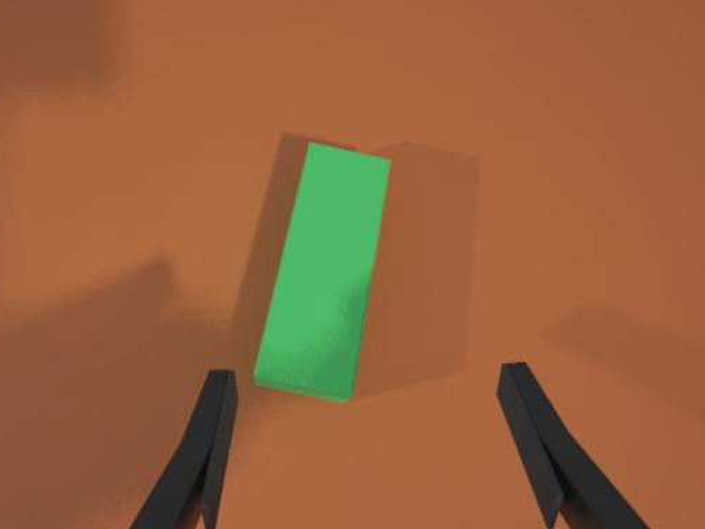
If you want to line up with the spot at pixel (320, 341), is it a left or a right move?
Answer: Easy: left.
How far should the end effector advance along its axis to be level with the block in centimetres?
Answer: The block: 5.3 centimetres.
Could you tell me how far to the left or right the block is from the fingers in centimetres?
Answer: 1.0 centimetres left, more or less.
